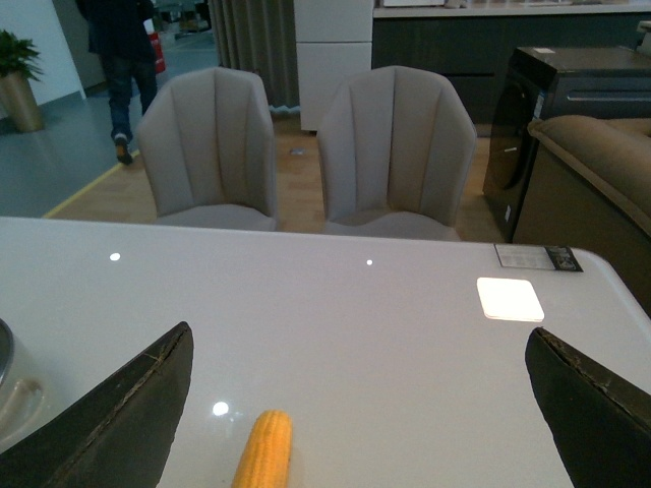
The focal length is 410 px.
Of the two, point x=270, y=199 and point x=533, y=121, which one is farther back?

Point x=533, y=121

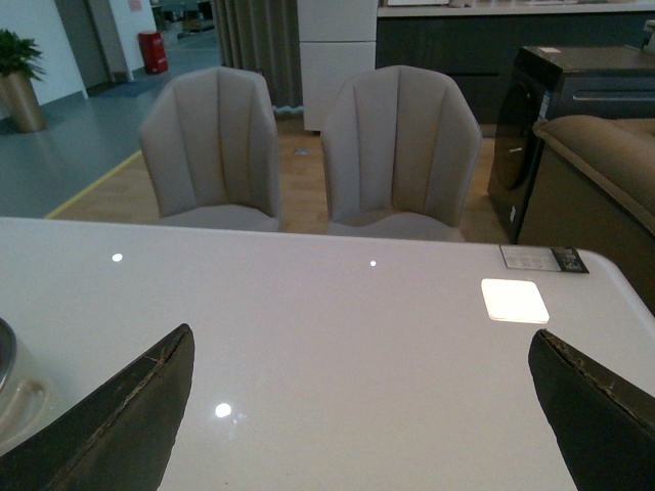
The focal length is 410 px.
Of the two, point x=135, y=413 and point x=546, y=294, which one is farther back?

Point x=546, y=294

